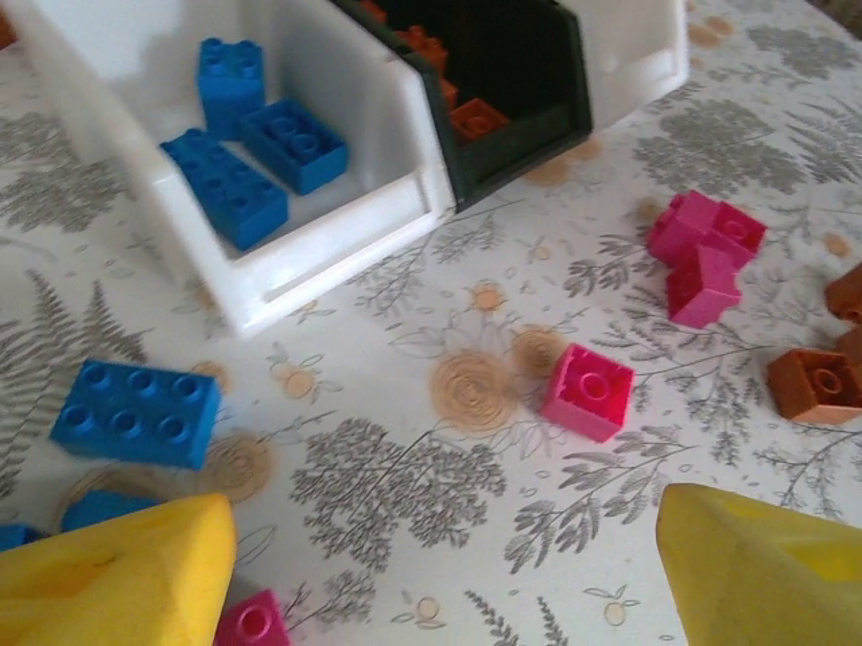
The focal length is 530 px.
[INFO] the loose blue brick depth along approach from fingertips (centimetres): 8.3
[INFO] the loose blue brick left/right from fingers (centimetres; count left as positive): 10.8
